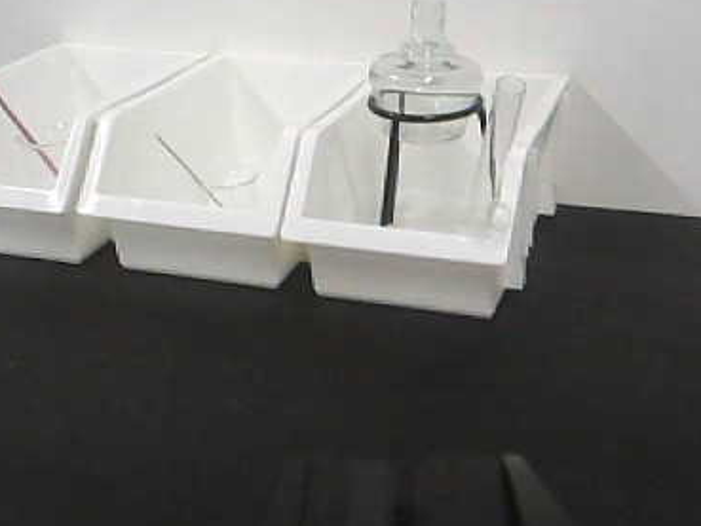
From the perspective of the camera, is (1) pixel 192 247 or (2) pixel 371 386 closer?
(2) pixel 371 386

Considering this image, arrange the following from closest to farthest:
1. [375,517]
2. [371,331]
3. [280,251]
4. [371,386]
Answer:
[375,517] → [371,386] → [371,331] → [280,251]

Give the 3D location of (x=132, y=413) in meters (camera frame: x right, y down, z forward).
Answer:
(-0.126, 0.088, 0.555)

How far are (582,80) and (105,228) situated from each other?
400 millimetres

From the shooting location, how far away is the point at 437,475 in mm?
107

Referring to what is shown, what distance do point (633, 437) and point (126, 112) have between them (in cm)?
43.6

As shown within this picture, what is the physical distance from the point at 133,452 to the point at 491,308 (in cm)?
24.8

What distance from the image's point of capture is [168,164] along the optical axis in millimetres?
763

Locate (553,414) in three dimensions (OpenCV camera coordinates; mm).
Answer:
(116, 87, 530)

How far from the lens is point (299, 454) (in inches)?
20.09

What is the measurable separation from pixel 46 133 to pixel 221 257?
249 mm

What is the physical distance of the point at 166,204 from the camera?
667 mm

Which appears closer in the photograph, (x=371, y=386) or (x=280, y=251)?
(x=371, y=386)

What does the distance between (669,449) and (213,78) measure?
0.51 m

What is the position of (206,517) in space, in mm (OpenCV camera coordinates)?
(-71, 127, 470)

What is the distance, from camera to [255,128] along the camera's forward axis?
0.86 meters

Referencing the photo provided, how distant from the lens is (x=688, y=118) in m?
0.74

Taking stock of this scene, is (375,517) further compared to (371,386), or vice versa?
(371,386)

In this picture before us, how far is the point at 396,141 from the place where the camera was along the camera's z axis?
63.7 cm

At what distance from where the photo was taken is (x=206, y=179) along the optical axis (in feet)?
2.65

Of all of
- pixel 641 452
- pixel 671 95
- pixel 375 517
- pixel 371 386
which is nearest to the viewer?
pixel 375 517

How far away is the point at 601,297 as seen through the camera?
0.65 m

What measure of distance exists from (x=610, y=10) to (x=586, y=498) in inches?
16.31
